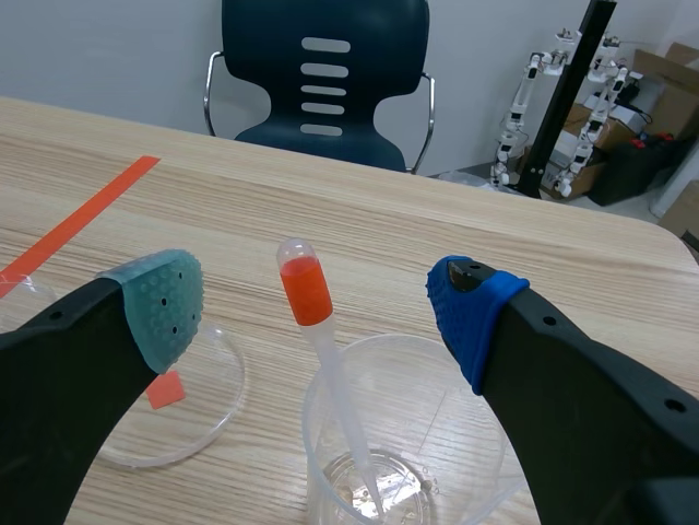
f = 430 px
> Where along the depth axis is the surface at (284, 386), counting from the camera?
25.7 centimetres
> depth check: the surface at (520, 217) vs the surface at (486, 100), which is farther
the surface at (486, 100)
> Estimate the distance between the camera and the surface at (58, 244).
32.5 centimetres
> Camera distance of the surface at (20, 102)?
48.0 centimetres
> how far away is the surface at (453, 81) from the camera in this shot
141.8 centimetres
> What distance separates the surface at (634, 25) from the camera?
160.0 centimetres
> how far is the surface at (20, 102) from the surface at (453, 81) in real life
124.6 centimetres
